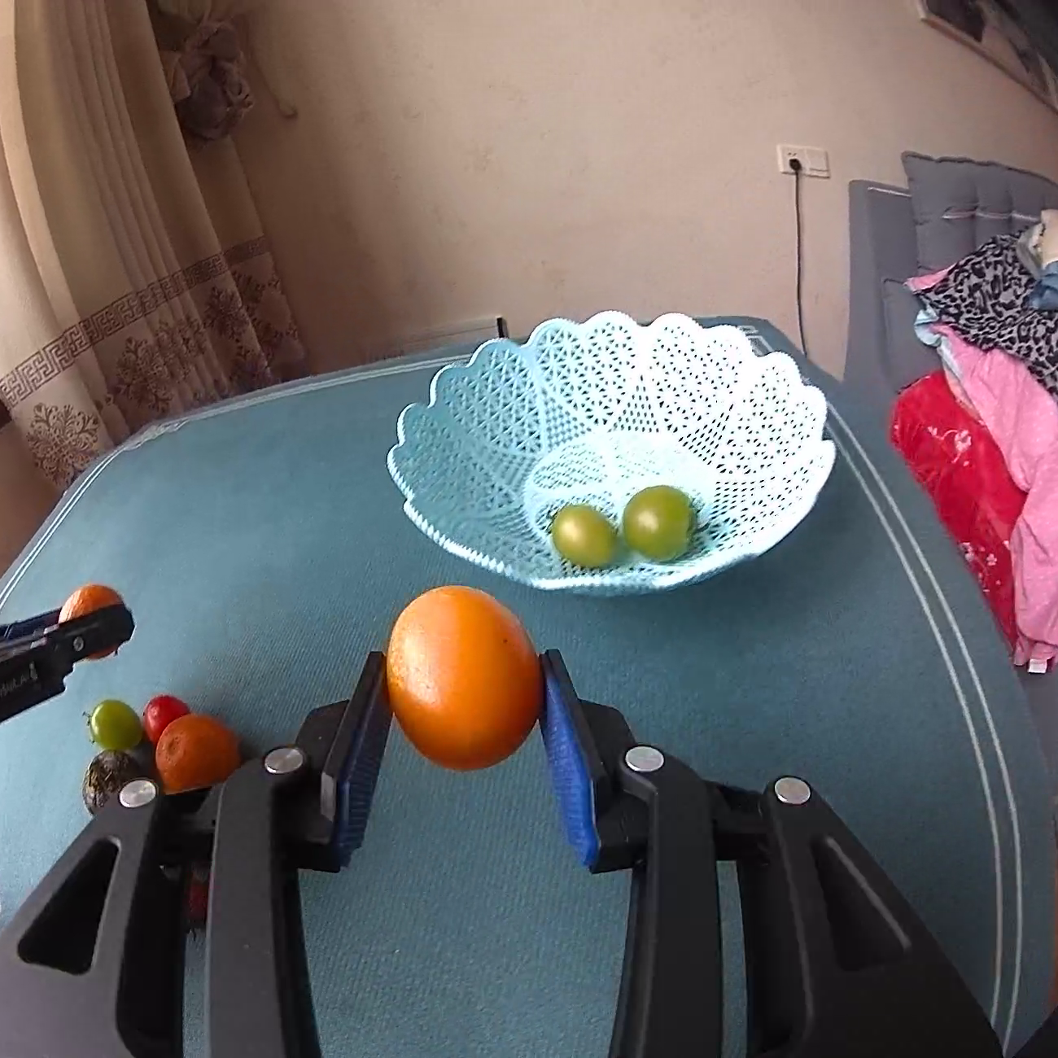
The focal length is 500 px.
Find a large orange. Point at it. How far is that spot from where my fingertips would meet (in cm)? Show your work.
Where the fingertips would meet: at (468, 673), depth ≈ 12.9 cm
Large orange: at (461, 659), depth ≈ 10.2 cm
Forward = object depth - fingertip depth = 10.2 - 12.9 = -2.7 cm
Right of the fingertips ≈ -0.2 cm
Down from the fingertips ≈ -1.1 cm
Straight-line distance = sqrt(forward^2 + right^2 + down^2) = sqrt((-2.7)^2 + (-0.2)^2 + (-1.1)^2) = 2.9 cm
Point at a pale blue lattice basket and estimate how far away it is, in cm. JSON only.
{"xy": [601, 409], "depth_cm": 30.4}
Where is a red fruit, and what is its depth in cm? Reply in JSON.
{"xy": [163, 706], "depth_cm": 19.8}
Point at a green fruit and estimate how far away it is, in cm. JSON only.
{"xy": [656, 516], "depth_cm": 20.2}
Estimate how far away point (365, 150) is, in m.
1.023
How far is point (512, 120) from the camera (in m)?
0.952
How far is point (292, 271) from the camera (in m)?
1.258
